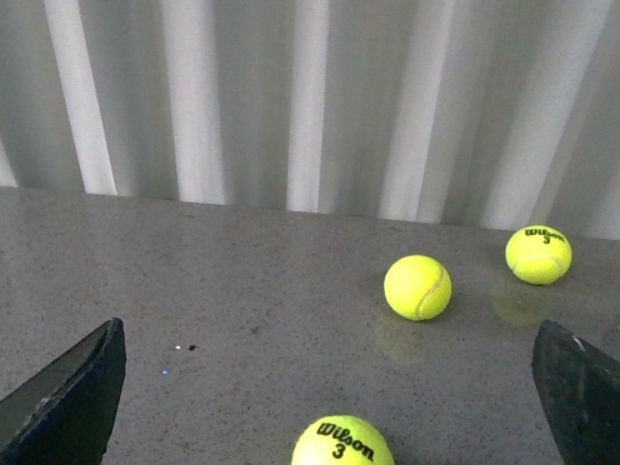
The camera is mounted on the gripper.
distance camera the surface at [615, 459]
A: 25.9 centimeters B: 14.5 centimeters C: 8.1 centimeters D: 4.5 centimeters

C

what depth is the surface at [519, 208] at
A: 116.1 centimeters B: 68.2 centimeters

B

Along the viewing direction, how far away is the surface at [329, 154]?
A: 39.3 centimeters B: 65.3 centimeters

B

Which sits further from the lens, the surface at [85, 304] or the surface at [446, 70]?
A: the surface at [85, 304] B: the surface at [446, 70]

B

The surface at [146, 113] is how far from the camera?
A: 129.8 centimeters B: 253.6 centimeters C: 66.4 centimeters D: 495.5 centimeters

C

distance camera the surface at [343, 9]
A: 12.7 centimeters B: 56.0 centimeters C: 26.7 centimeters D: 6.0 centimeters

B

